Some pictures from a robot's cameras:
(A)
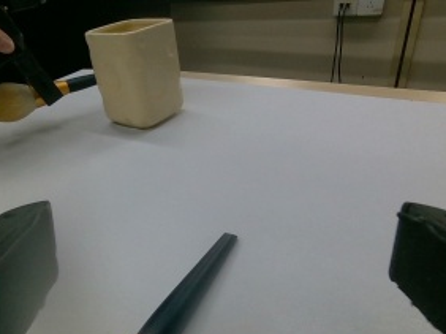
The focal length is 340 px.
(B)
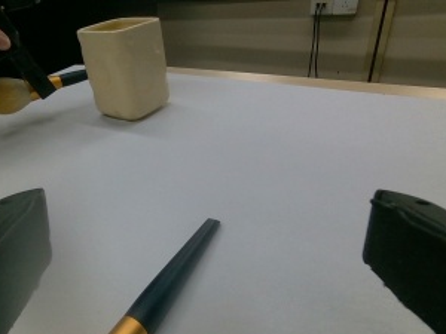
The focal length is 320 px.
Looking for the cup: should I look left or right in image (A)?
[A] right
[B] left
B
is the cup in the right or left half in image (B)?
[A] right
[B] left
B
